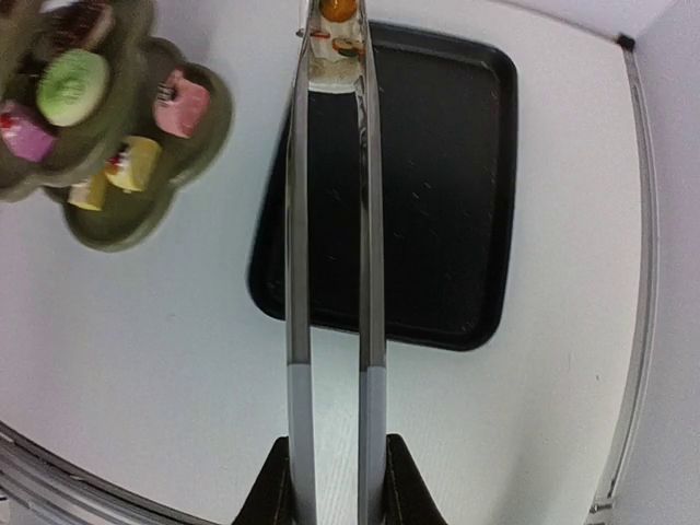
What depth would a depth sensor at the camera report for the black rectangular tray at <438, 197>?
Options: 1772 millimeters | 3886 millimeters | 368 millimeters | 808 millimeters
368 millimeters
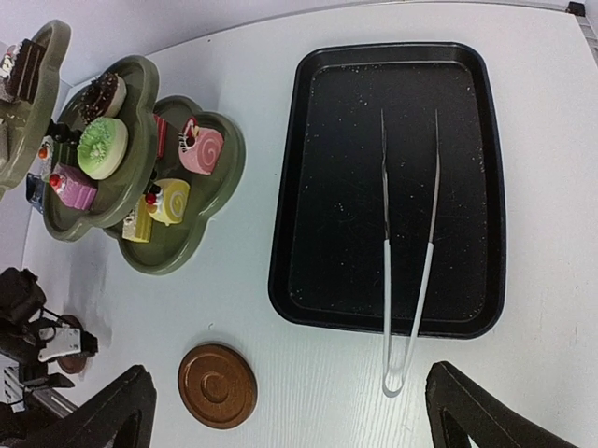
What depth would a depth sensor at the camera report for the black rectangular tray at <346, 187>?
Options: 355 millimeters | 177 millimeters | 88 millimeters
355 millimeters
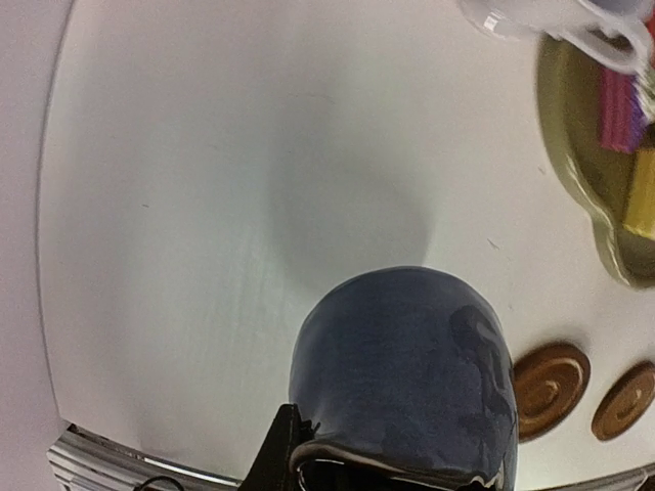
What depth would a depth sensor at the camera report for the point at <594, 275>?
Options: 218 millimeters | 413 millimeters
218 millimeters
